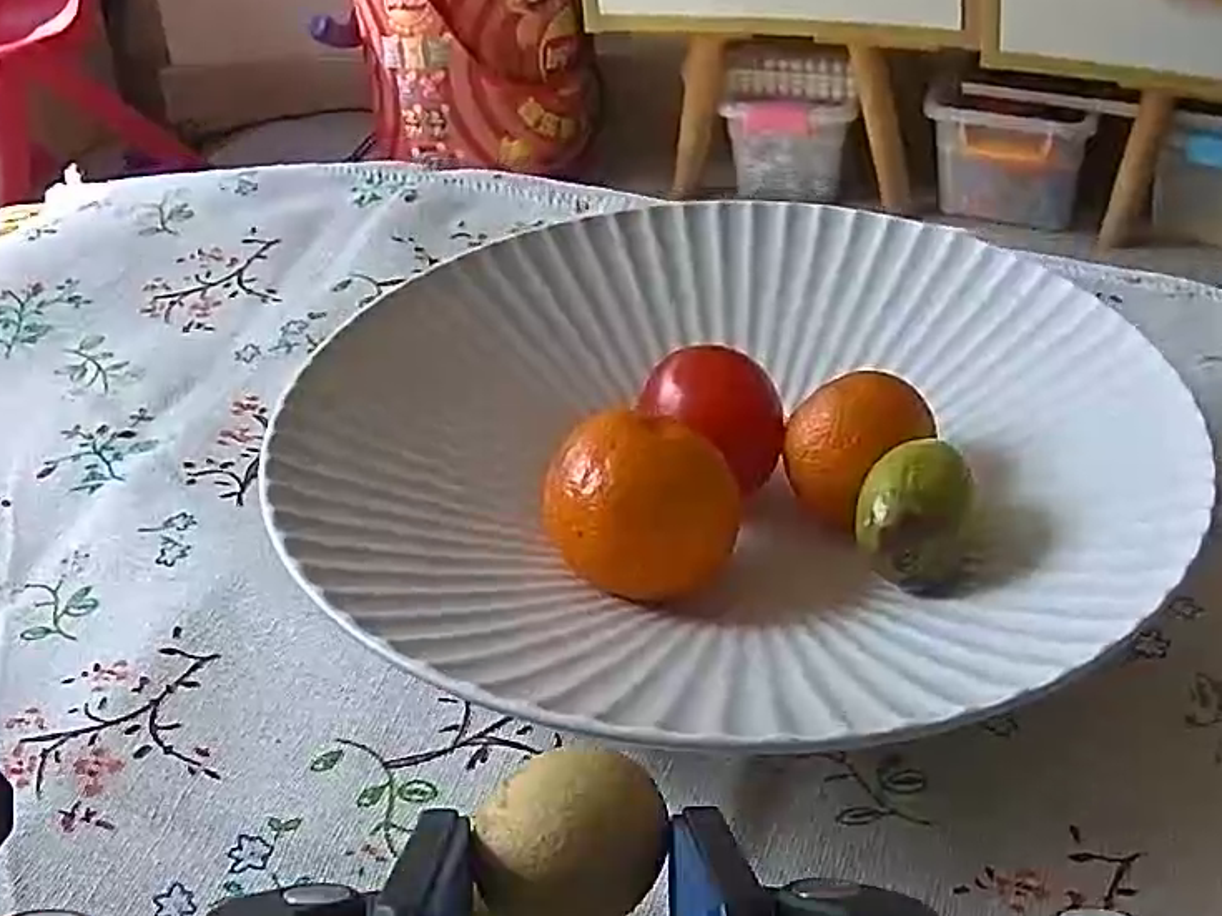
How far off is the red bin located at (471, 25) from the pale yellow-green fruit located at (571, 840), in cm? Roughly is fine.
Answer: Approx. 118 cm
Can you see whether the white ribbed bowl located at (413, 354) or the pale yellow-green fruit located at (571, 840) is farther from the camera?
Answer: The white ribbed bowl
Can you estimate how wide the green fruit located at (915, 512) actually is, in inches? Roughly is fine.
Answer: Approx. 1 in
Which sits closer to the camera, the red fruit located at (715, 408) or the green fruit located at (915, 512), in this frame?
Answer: The green fruit
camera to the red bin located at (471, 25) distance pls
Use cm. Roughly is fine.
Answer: Approx. 116 cm
